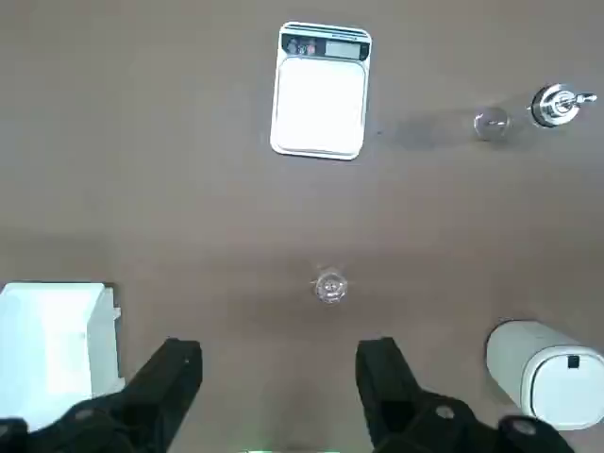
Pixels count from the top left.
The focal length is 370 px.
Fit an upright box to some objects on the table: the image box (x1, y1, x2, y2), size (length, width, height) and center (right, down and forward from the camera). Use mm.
- white digital scale: [271, 22, 372, 160]; [205, 146, 34]; [30, -216, 590] mm
- small clear glass: [474, 107, 511, 142]; [55, 54, 24]; [321, -173, 606] mm
- small clear glass: [314, 268, 348, 304]; [55, 55, 29]; [50, 106, 637] mm

